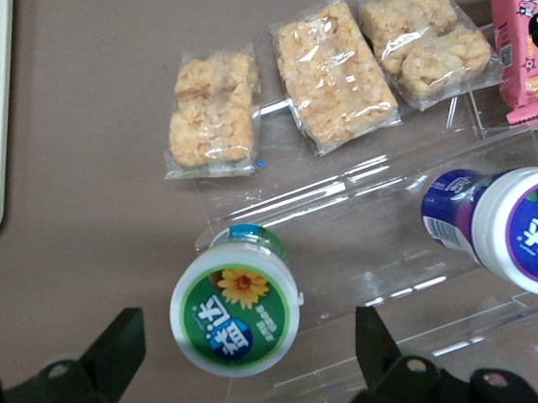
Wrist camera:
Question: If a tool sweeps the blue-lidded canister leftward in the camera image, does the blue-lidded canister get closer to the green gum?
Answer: yes

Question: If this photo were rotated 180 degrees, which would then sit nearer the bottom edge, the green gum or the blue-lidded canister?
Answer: the blue-lidded canister

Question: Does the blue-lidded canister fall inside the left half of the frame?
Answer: no

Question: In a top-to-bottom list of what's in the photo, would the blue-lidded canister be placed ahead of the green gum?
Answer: yes

